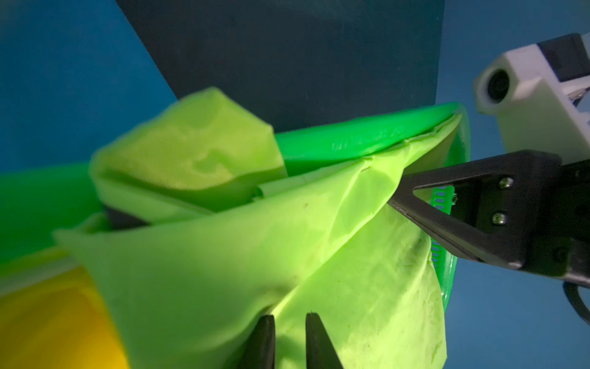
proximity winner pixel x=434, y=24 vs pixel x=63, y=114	pixel x=63, y=114
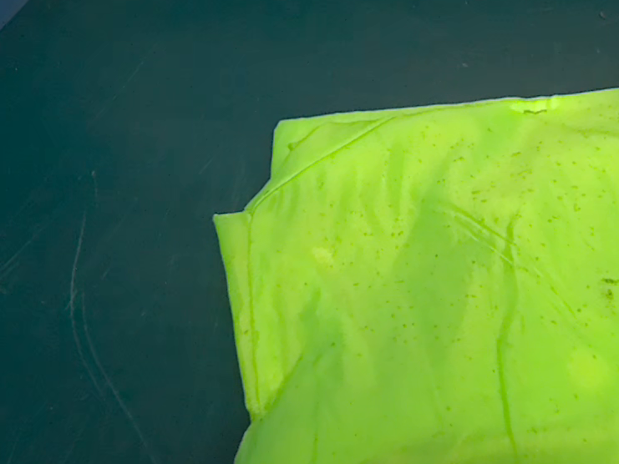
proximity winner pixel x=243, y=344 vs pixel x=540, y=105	pixel x=243, y=344
